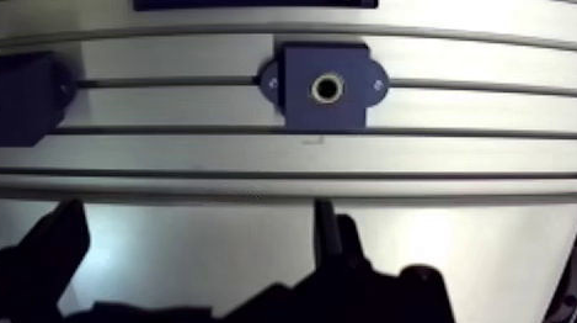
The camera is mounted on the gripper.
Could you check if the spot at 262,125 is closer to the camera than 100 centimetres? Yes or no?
yes
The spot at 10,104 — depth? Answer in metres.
0.372 metres
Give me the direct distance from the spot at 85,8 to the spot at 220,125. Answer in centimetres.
17.7 centimetres
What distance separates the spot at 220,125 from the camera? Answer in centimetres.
45.8 centimetres
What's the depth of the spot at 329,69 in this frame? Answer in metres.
0.408 metres
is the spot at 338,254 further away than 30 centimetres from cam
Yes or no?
no
